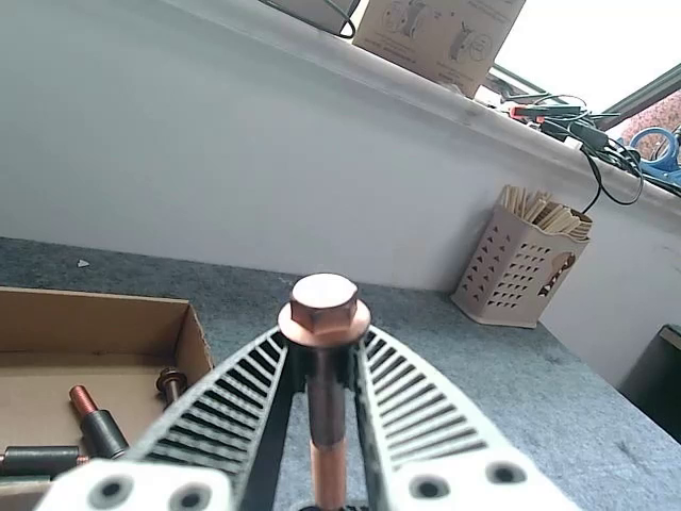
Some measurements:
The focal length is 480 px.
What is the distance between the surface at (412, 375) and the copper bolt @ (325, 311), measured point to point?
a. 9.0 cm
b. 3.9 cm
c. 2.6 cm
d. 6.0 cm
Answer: c
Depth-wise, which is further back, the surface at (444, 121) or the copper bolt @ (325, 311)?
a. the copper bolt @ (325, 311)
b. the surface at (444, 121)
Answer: b
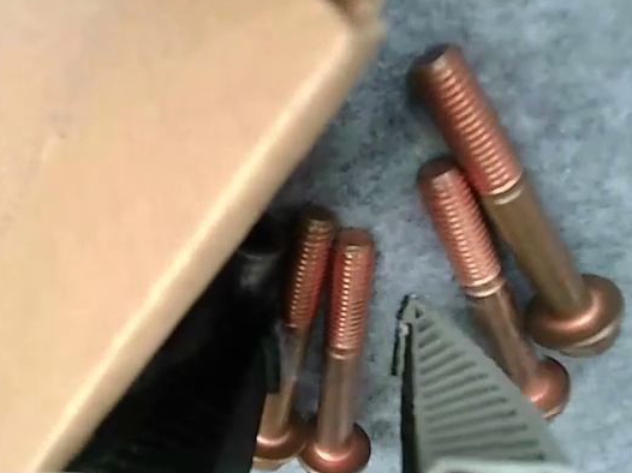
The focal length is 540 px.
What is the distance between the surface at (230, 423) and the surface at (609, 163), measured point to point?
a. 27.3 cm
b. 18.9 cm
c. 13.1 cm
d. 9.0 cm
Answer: d
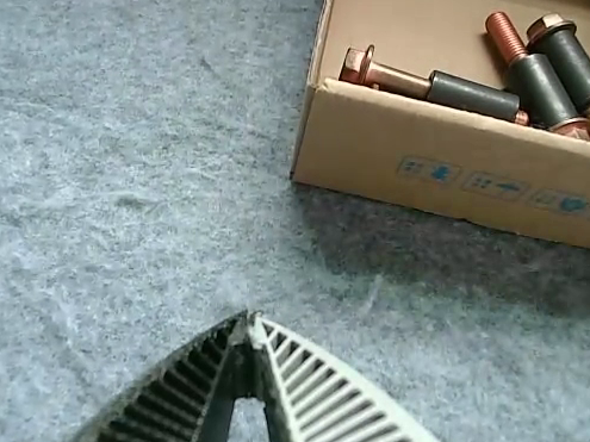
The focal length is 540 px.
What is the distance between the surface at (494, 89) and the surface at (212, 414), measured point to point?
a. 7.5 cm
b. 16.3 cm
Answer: b
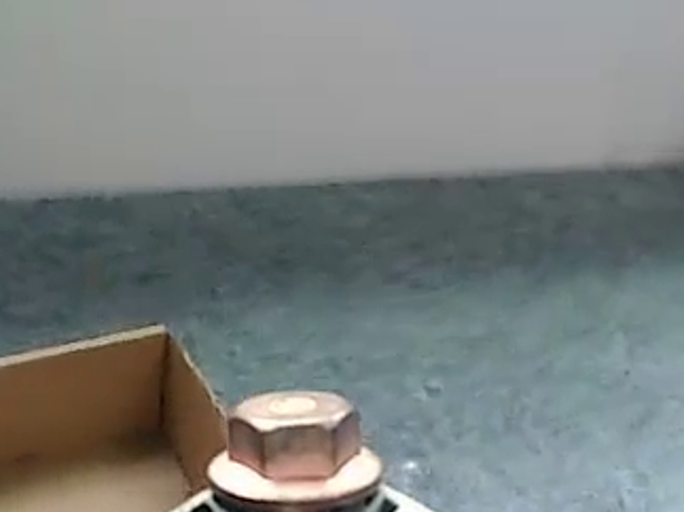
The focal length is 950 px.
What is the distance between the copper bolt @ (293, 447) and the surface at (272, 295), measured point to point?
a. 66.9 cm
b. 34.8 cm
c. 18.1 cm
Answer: b
